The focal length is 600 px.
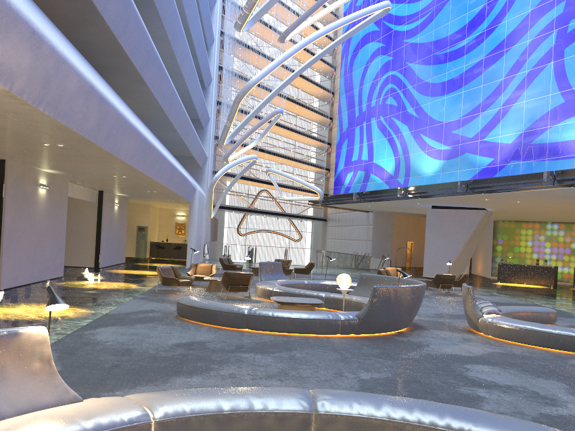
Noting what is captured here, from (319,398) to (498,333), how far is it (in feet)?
25.4

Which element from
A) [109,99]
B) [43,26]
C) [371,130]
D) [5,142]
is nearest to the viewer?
[43,26]

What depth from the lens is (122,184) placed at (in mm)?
22322

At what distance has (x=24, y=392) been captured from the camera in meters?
4.39

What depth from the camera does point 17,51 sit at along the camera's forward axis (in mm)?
7295

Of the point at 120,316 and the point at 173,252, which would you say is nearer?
the point at 120,316

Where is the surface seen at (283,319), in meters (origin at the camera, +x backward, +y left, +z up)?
(-10.97, 0.07, -1.92)

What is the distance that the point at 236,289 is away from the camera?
16.9 metres

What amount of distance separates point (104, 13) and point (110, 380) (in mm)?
7996

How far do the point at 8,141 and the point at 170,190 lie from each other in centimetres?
1205

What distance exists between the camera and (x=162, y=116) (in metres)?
25.9

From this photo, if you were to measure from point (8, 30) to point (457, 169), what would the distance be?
25.2 m

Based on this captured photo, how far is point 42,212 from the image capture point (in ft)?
60.4

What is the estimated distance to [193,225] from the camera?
32.0m

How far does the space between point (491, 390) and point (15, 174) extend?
13544mm

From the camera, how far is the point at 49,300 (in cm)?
465

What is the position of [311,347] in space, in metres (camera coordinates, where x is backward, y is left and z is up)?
(-9.90, -0.40, -2.19)

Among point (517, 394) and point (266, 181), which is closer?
point (517, 394)

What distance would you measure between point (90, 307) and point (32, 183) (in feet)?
19.5

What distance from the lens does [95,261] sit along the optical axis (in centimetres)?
2624

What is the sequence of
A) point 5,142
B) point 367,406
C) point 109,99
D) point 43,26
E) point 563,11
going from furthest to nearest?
point 563,11 → point 5,142 → point 109,99 → point 43,26 → point 367,406

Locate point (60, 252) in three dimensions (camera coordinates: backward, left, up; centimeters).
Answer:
(-2043, 780, -126)

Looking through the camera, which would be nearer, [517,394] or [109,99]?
[517,394]
